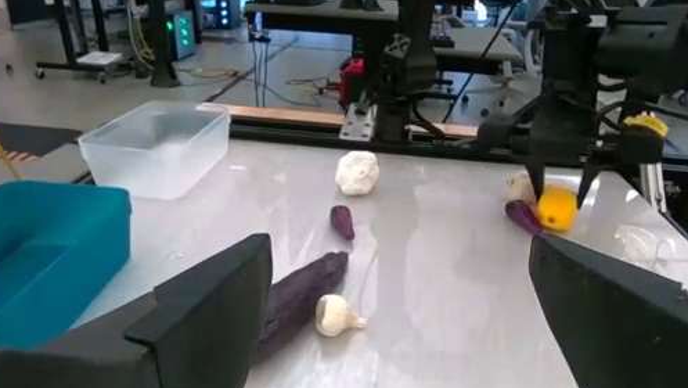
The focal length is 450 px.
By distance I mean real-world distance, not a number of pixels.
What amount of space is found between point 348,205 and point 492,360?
262 mm

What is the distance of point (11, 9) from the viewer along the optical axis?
474.3cm

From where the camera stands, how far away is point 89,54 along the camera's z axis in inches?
160.24

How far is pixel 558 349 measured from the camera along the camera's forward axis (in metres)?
0.36

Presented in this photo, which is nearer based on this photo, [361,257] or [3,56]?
[361,257]

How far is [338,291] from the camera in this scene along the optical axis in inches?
16.33

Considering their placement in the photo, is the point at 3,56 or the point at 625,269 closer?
the point at 625,269

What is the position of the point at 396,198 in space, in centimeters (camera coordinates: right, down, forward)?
(6.8, 0.6, 57.4)

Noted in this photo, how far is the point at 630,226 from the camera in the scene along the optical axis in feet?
1.74

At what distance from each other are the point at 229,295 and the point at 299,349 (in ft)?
0.95

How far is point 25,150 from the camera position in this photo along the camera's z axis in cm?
262.4

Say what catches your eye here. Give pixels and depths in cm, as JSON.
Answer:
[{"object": "fruit", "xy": [554, 211], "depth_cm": 49.6}]

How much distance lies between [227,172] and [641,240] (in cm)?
52.5

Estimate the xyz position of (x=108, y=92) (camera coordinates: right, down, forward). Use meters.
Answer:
(-1.862, -0.808, 3.587)

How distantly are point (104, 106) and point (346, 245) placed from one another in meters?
3.41

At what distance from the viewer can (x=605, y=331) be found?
78 millimetres

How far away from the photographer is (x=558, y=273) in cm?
9.3

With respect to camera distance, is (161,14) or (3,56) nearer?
(161,14)
